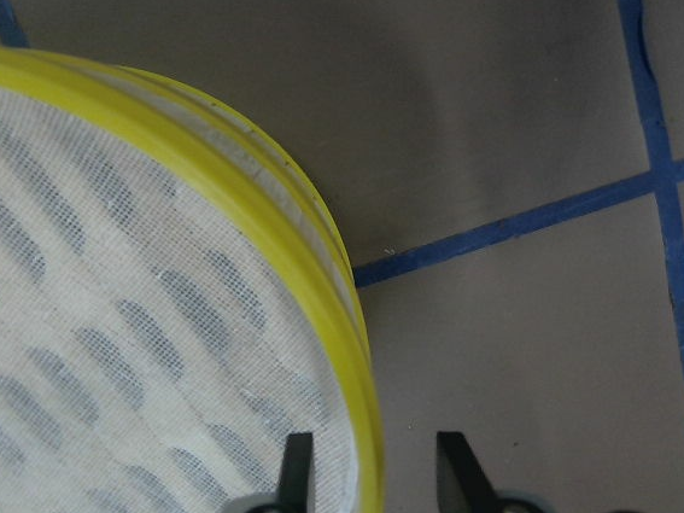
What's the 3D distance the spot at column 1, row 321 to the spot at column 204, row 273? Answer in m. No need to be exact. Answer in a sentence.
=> Between the spot at column 1, row 321 and the spot at column 204, row 273, the distance is 0.06m.
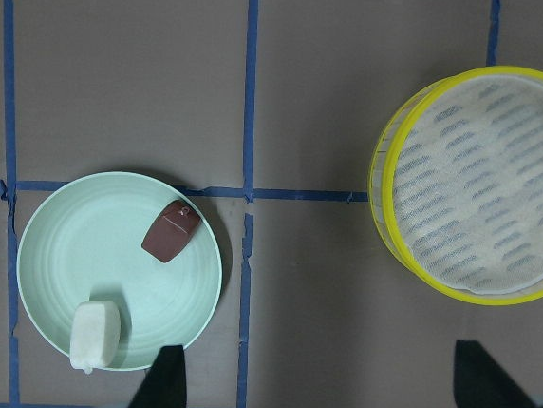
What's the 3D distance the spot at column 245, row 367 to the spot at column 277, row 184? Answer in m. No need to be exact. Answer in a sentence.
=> Between the spot at column 245, row 367 and the spot at column 277, row 184, the distance is 0.20m.
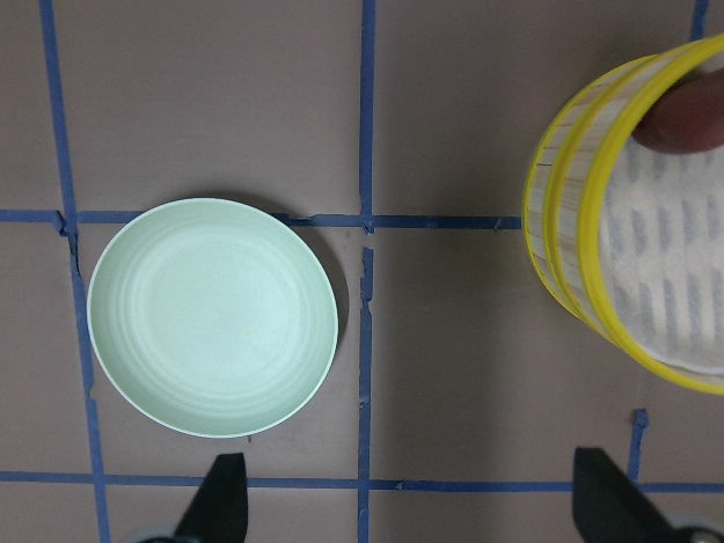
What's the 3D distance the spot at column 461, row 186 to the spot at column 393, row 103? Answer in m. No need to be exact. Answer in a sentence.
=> Between the spot at column 461, row 186 and the spot at column 393, row 103, the distance is 0.09m.
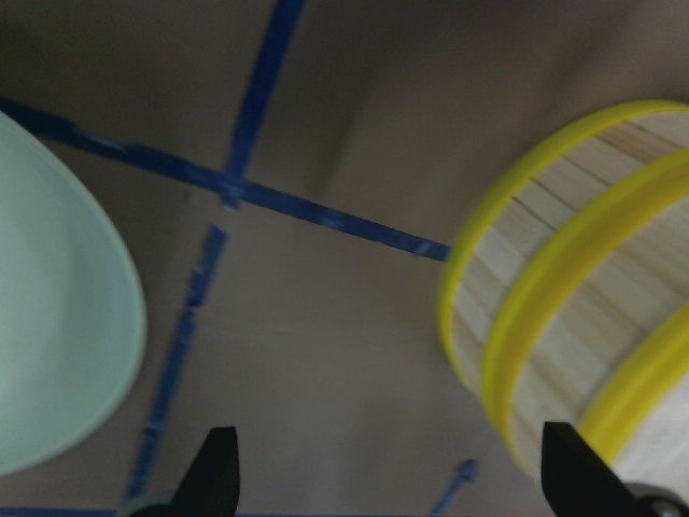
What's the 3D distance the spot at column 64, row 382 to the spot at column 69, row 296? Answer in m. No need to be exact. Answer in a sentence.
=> Between the spot at column 64, row 382 and the spot at column 69, row 296, the distance is 0.05m.
